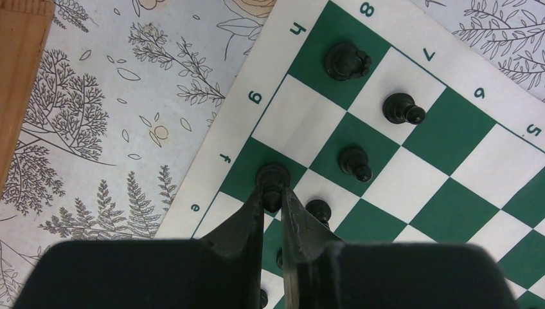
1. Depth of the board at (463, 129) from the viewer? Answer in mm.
149 mm
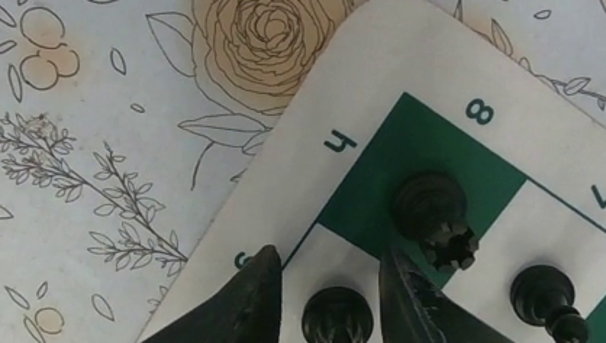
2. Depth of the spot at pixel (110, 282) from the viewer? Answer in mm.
157 mm
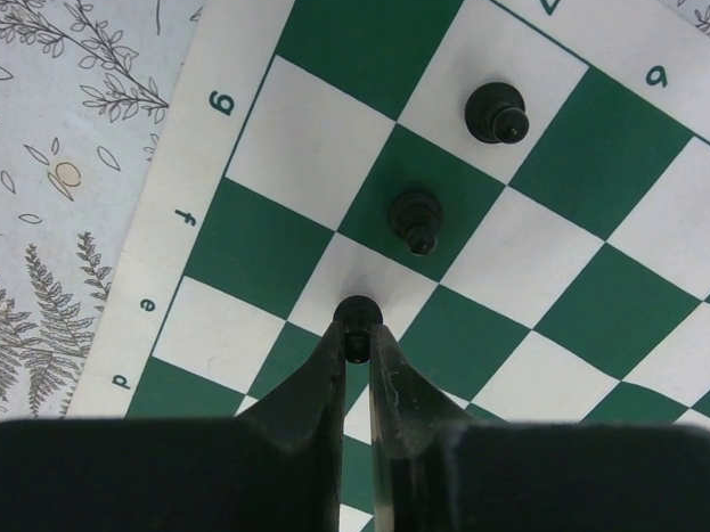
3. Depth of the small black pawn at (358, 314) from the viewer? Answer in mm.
155 mm
